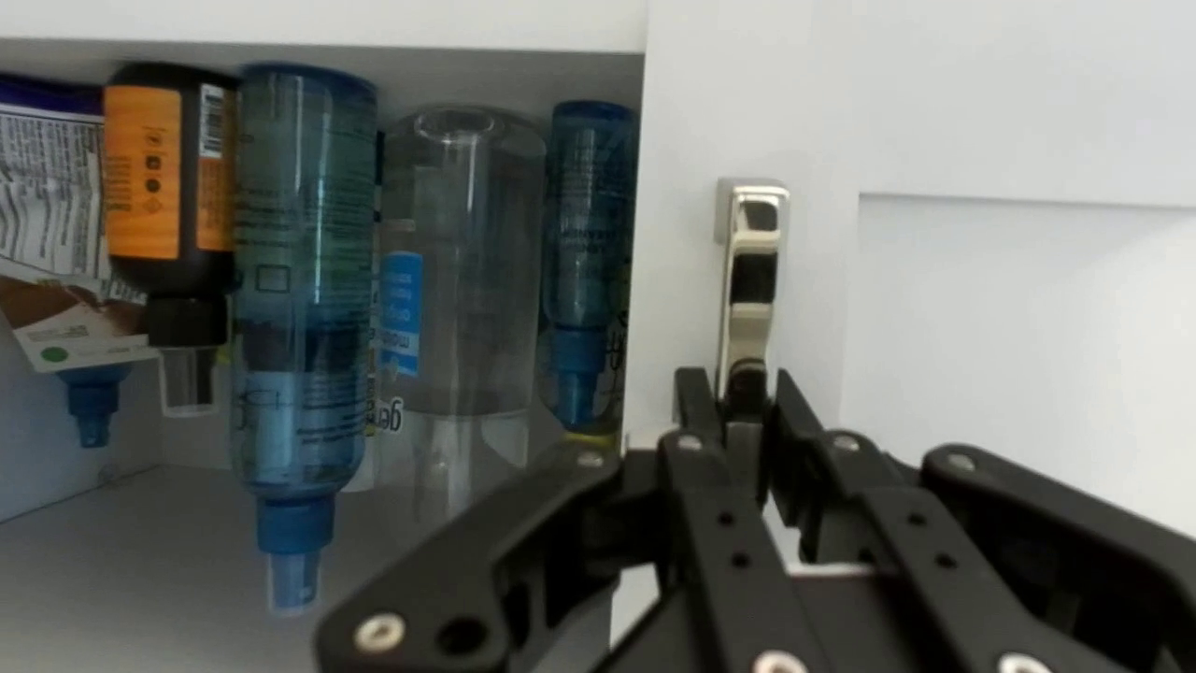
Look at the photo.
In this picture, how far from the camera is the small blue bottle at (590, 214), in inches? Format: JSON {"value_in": 10.3}
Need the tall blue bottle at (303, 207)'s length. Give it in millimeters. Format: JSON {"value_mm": 196}
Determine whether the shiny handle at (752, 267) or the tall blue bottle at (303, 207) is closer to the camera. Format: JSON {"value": "shiny handle"}
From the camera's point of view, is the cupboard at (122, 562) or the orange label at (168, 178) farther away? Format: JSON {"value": "cupboard"}
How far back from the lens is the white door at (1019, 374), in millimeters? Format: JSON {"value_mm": 180}
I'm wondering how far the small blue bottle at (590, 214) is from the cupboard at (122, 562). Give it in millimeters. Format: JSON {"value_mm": 323}
